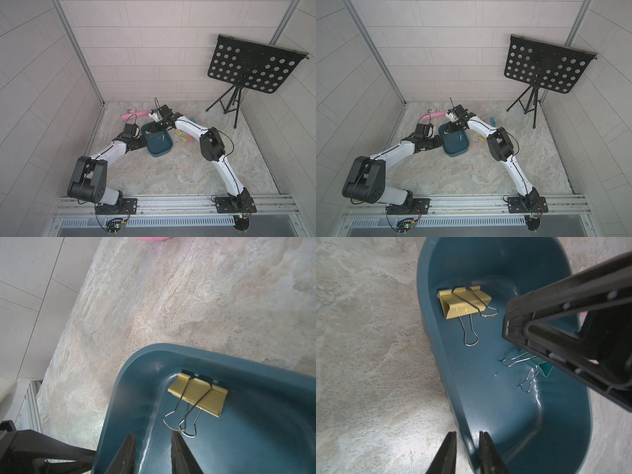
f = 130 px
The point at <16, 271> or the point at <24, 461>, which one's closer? That would be the point at <24, 461>.
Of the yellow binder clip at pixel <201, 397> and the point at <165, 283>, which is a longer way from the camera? Probably the point at <165, 283>.
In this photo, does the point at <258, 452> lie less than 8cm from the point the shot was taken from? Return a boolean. False
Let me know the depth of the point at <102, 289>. About 28.5cm from the camera.
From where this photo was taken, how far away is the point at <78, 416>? Maybe 26.9cm.
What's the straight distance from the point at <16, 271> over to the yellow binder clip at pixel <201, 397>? roughly 48.5cm
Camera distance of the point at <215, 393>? 12.4cm.
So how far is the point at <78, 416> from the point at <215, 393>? It's about 27.8cm.
